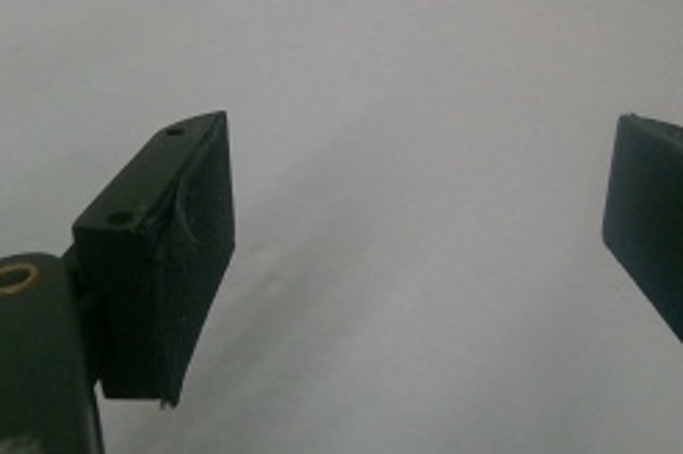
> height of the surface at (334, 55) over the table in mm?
0 mm
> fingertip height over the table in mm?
55 mm
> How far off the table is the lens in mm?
148 mm
